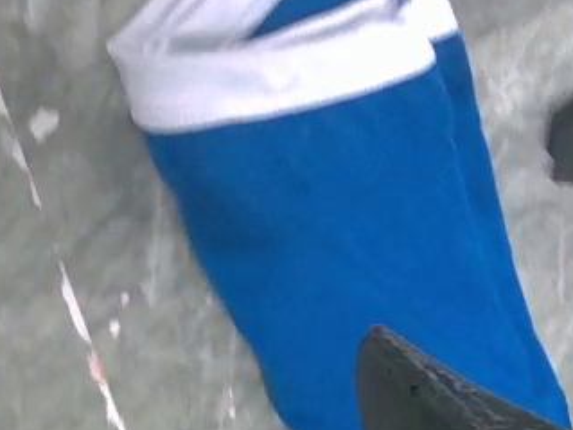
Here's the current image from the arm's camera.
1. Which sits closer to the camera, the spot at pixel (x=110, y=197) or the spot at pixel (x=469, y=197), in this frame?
The spot at pixel (x=110, y=197)
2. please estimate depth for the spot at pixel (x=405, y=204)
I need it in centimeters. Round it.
Roughly 24 centimeters
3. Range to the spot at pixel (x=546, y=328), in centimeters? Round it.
Roughly 33 centimeters
